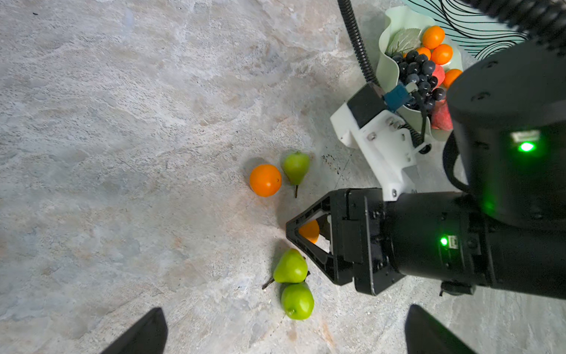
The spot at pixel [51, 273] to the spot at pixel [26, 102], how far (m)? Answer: 0.126
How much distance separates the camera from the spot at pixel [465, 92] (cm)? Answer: 11.2
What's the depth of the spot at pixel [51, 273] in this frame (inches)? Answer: 7.1
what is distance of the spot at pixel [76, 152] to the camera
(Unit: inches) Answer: 8.1
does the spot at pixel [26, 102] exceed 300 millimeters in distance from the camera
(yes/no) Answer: no
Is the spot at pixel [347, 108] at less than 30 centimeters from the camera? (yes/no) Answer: yes
